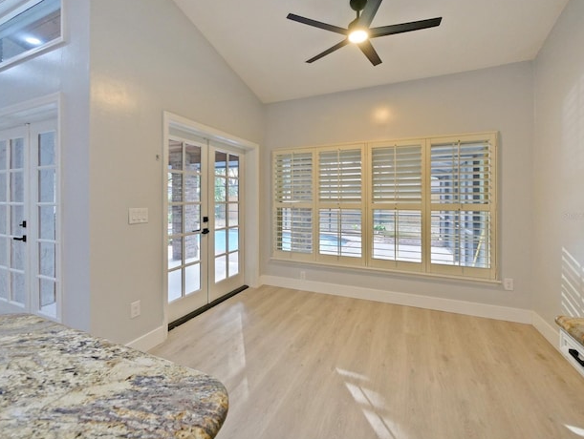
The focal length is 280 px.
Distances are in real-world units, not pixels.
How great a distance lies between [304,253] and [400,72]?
2.55 m

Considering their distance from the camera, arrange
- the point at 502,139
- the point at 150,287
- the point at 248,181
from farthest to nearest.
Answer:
the point at 248,181, the point at 502,139, the point at 150,287

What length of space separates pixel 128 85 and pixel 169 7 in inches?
38.8

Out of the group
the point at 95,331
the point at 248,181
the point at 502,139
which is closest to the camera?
the point at 95,331

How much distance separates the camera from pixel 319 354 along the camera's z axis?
2318 mm

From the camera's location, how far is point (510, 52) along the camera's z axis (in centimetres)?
272

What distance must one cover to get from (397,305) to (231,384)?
7.24 feet

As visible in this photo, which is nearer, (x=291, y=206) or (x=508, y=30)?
(x=508, y=30)

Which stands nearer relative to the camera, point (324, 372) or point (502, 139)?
point (324, 372)

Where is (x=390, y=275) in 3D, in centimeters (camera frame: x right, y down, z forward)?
(123, 69, 343)

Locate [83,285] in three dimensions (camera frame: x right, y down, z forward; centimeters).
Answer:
(-151, 48, 202)

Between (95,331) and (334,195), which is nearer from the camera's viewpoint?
(95,331)

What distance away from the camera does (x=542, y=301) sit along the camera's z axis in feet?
8.78

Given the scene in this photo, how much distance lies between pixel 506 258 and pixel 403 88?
7.36ft

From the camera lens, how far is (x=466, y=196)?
3032 millimetres

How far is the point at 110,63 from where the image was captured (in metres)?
2.07

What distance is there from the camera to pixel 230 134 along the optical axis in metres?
3.37

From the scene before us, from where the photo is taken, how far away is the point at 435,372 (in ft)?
6.76

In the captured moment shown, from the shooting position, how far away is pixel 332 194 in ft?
12.1

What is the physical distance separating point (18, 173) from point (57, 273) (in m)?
1.36

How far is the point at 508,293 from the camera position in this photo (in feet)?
9.68

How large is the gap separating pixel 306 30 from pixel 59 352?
123 inches

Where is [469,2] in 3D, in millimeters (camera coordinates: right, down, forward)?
(1515, -1853, 2305)
